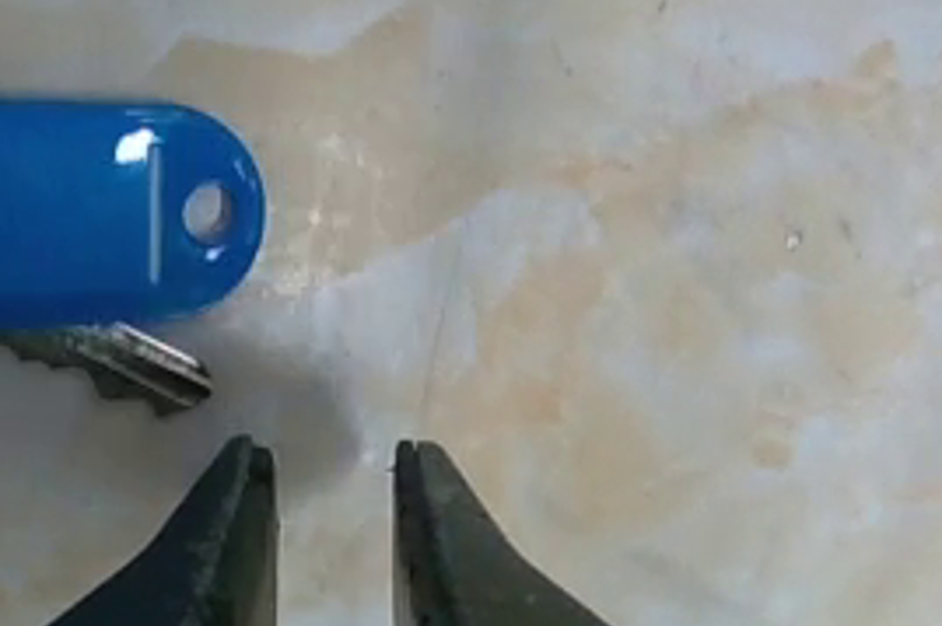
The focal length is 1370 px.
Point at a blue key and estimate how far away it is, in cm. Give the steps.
Position in the image: (47, 215)
Opposite edges: (14, 328), (21, 98)
Size in the image = √((21 − 14)² + (328 − 98)²) = 230 px
Real size ≈ 2.2 cm
Depth = focal length × real size / size in the image = 1370 × 2.2 / 230 = 13.1 cm
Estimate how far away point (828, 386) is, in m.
0.19
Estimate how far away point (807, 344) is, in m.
0.18
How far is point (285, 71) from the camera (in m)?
0.14
